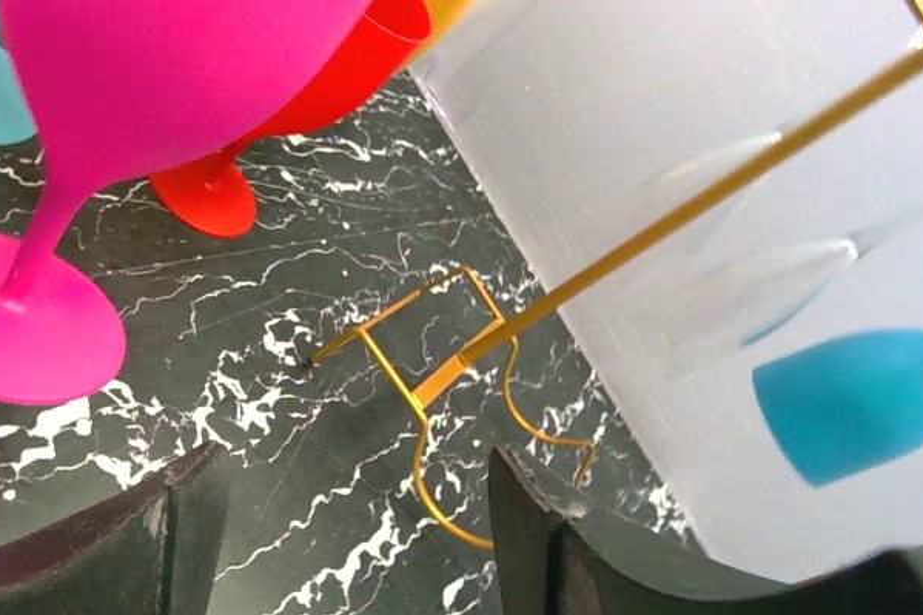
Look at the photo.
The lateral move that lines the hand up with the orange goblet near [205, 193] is 10.3 centimeters left.
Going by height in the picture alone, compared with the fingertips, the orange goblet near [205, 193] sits higher.
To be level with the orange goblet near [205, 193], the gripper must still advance 26.9 centimeters.
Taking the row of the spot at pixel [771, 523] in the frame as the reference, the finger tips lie above it.
